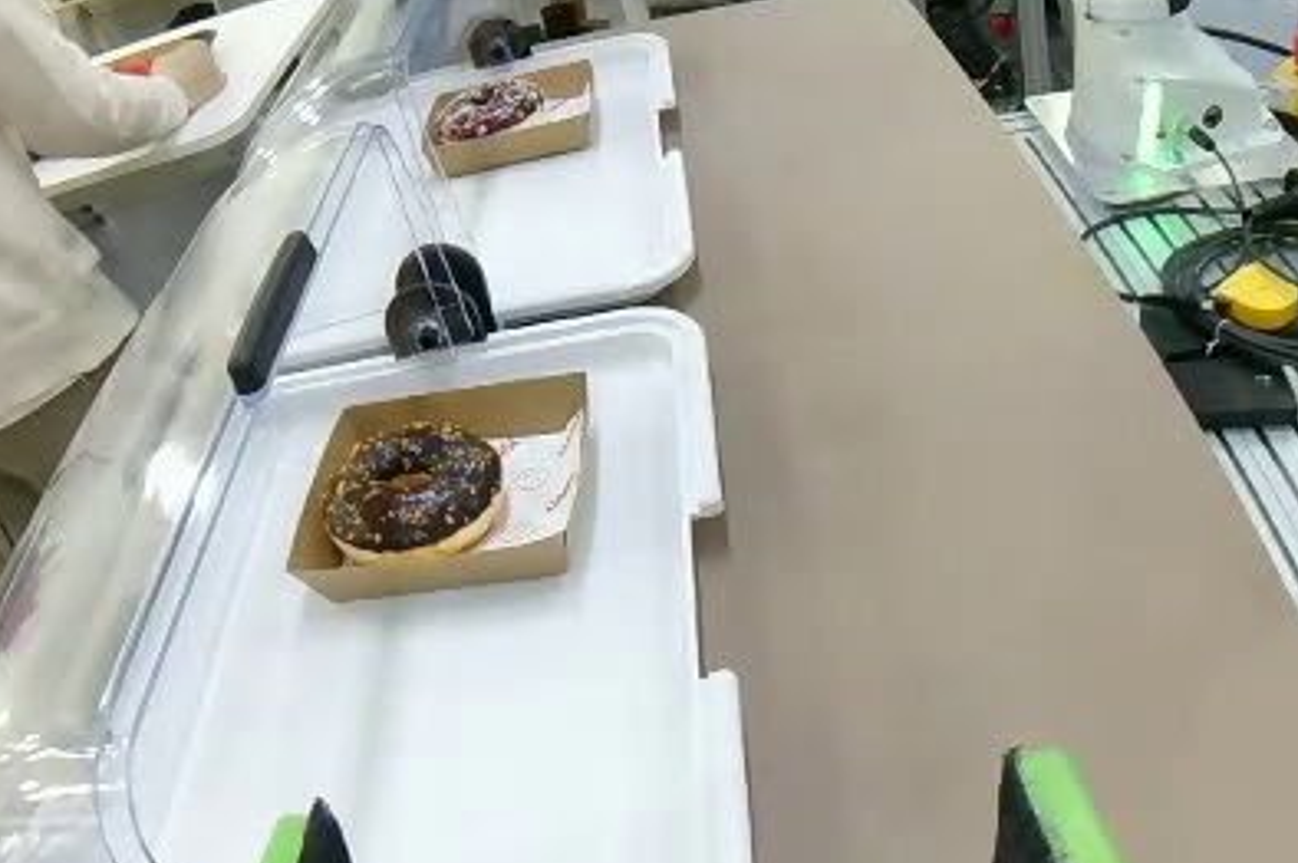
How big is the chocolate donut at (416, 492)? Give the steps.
True size ≈ 9.1 cm
Edge pixels: (326, 498), (503, 484)
Size in pixels = √((503 - 326)² + (498 - 484)²) = 178 px
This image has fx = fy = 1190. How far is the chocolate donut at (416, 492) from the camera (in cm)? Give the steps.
Distance from the camera = focal length × true size / size in pixels = 1190 × 9.1 / 178 = 60.8 cm
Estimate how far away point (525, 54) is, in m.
1.066
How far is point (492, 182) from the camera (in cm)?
90.7
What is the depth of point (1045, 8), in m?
2.429
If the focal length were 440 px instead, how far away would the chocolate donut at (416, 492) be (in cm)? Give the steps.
Distance from the camera = focal length × true size / size in pixels = 440 × 9.1 / 178 = 22.5 cm
